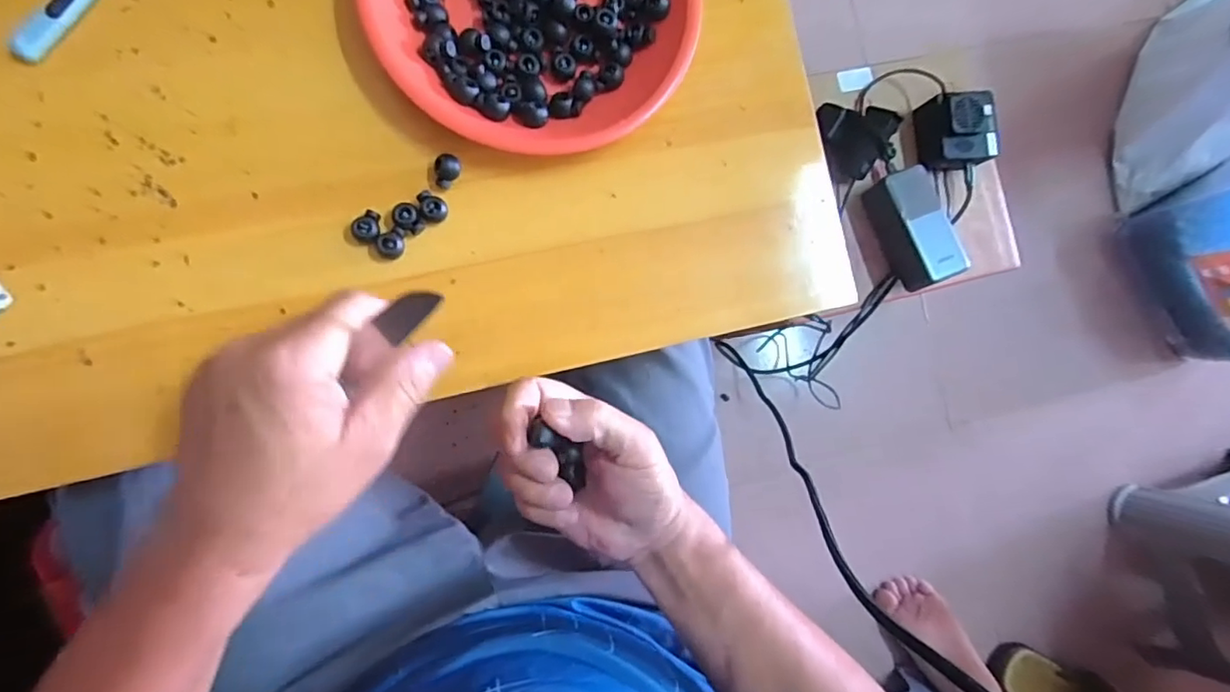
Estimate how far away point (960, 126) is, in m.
0.66
